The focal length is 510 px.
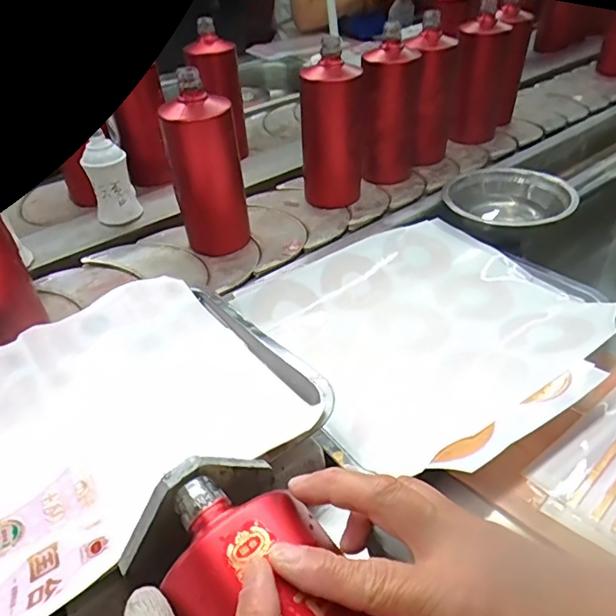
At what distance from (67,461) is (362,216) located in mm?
470

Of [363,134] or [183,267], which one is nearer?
[183,267]

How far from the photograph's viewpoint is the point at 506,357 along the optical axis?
0.496m

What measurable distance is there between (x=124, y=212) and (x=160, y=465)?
16.83 inches

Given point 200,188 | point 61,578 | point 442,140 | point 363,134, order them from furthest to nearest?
1. point 442,140
2. point 363,134
3. point 200,188
4. point 61,578

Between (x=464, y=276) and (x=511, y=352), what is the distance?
150mm

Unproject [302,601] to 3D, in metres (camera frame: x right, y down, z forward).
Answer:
(-0.002, 0.120, 0.209)

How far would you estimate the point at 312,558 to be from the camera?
0.211 meters

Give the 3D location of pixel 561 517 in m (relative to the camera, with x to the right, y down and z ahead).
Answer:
(0.181, 0.149, 0.364)

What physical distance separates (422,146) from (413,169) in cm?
4.3

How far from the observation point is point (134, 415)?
421mm

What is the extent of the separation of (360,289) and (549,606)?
1.438 ft

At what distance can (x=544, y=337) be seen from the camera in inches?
20.02

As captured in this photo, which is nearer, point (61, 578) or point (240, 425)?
point (61, 578)

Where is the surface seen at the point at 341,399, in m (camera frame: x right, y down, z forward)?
(0.031, 0.086, 0.475)

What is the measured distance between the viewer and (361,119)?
0.760 meters

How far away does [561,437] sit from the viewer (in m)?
0.411

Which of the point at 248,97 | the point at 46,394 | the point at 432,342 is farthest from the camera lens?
the point at 248,97

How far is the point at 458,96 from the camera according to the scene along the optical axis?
86.1 cm

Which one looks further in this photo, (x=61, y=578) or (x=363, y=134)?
(x=363, y=134)

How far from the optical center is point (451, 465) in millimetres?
370

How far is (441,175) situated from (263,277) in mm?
383

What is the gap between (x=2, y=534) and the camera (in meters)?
0.342
